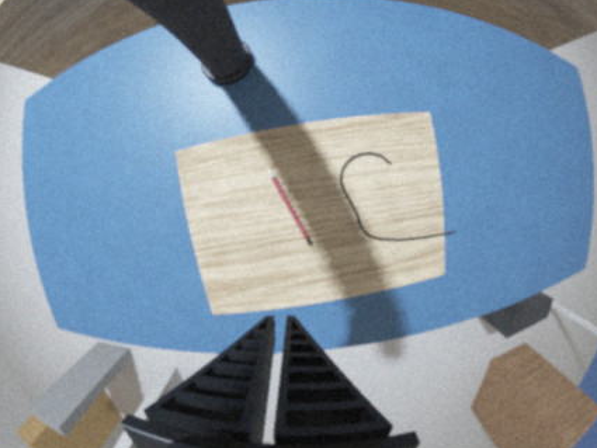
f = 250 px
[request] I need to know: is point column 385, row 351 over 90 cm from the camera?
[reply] Yep.
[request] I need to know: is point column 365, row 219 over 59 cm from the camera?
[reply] Nope.
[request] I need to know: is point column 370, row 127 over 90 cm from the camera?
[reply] Nope.
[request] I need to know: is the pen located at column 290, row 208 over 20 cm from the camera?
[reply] Yep.
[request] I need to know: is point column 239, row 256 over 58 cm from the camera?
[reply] Nope.
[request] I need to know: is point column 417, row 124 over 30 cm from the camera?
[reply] Yep.
